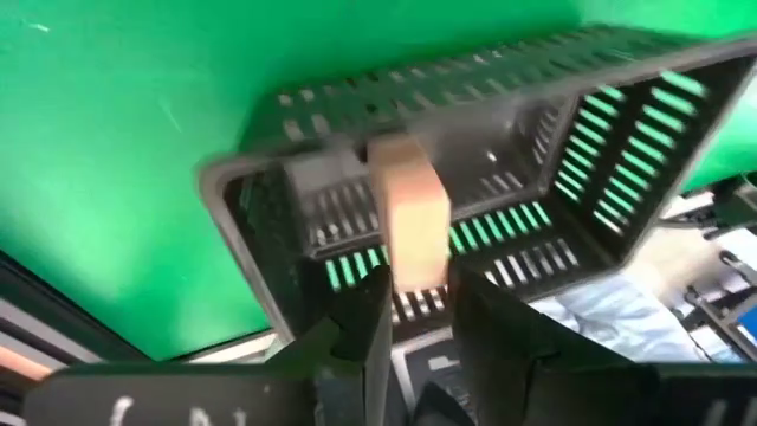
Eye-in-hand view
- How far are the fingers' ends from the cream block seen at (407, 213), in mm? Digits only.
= 27
